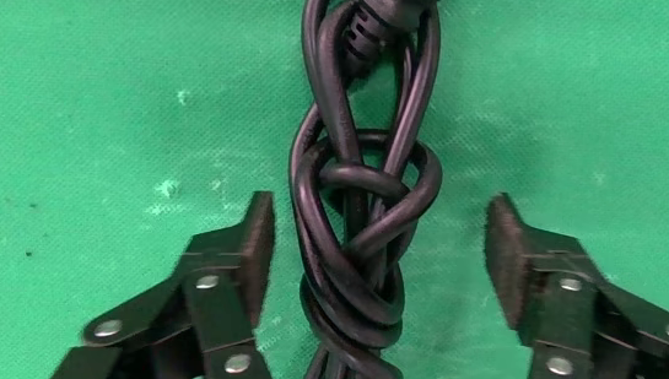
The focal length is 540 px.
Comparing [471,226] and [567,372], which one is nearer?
[567,372]

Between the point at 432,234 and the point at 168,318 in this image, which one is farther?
the point at 432,234

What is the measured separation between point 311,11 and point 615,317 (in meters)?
0.11

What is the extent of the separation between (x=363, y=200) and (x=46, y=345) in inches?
5.03

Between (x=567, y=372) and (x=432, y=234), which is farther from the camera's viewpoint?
(x=432, y=234)

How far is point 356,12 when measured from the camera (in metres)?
0.15

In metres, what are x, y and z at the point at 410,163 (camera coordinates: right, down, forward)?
(0.024, -0.008, 0.170)

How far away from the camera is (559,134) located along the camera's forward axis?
16.8 centimetres

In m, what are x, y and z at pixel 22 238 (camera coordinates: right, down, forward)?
(-0.104, 0.016, 0.180)

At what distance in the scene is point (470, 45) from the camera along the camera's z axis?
0.16m

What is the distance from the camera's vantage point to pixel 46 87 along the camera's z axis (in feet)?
0.55

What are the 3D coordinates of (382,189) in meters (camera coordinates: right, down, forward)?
(0.013, 0.000, 0.146)

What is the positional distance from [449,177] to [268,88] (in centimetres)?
6.4

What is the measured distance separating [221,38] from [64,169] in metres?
0.07

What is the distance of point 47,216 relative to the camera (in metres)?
0.18

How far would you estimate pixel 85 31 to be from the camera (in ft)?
0.53

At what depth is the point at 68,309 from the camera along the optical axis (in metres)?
0.19

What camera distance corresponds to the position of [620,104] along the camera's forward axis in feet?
0.54

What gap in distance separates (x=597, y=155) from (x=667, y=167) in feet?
0.08

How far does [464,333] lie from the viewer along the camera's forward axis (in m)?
0.19

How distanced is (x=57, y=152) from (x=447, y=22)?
129 mm
